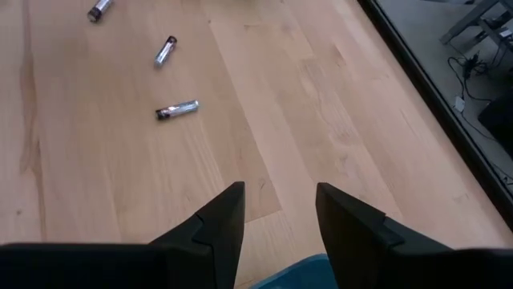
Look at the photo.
The silver battery at (189,107): how far in front of the fingers, along the direction the hand points, in m? about 0.171 meters
Give the horizontal offset in the image from the fingertips to the silver battery at (189,107). Give it in m. left by 0.083 meters
